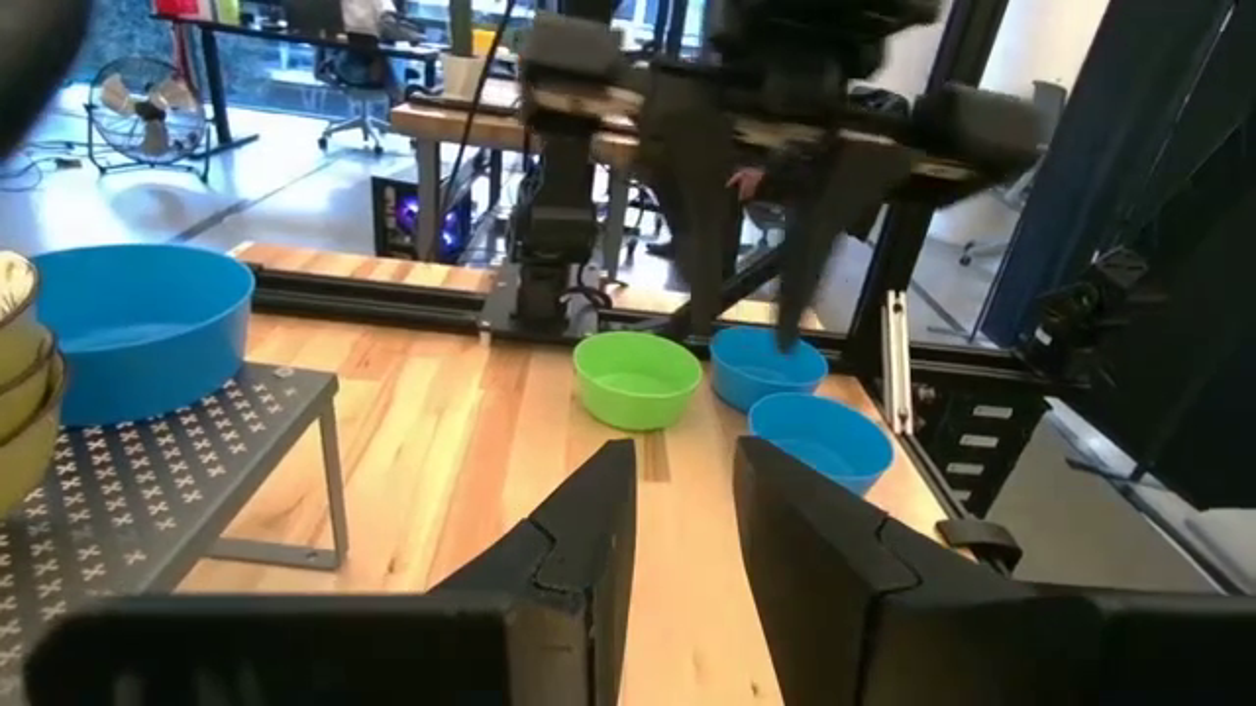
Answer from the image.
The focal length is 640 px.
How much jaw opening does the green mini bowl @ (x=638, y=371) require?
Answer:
0.113 m.
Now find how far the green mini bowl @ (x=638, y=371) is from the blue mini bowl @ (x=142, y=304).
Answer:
0.400 m.
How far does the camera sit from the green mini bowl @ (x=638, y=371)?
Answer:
0.632 m.
